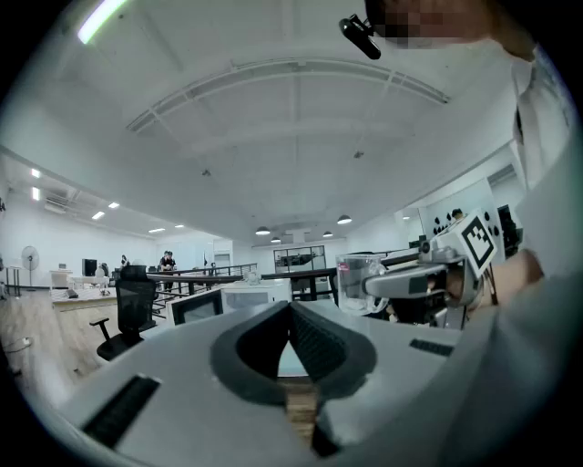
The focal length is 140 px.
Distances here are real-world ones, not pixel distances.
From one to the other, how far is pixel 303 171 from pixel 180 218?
11.700 feet

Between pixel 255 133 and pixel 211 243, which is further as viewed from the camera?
pixel 211 243

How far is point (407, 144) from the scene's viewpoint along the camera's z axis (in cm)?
256.0

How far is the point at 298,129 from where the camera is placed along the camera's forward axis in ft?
8.077

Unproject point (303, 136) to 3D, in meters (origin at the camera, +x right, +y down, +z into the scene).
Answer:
(0.288, -2.110, 2.658)

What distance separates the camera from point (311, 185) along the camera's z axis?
4.611 m

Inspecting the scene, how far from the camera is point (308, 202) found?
570.4 centimetres

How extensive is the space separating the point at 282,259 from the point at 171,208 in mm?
6252

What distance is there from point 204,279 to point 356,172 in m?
4.733

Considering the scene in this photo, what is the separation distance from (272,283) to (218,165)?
357.1 cm

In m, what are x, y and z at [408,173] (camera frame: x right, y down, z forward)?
(3.241, -1.610, 2.925)

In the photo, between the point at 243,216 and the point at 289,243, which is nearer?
the point at 243,216

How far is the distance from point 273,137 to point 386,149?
2969 millimetres

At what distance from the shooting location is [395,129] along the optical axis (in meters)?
2.289

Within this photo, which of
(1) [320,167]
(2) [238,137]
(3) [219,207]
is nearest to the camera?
(2) [238,137]

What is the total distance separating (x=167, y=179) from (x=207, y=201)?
1.510m

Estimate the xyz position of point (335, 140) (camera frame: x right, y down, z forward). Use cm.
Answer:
(106.1, -215.5, 280.8)

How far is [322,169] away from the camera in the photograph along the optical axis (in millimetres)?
3817

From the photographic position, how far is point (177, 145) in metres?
2.117

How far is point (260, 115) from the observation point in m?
2.052

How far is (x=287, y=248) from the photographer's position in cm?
811.2

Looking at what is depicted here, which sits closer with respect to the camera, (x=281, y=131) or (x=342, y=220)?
(x=281, y=131)

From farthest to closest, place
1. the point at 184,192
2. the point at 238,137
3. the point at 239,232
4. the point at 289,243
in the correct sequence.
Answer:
the point at 289,243 > the point at 239,232 > the point at 184,192 > the point at 238,137
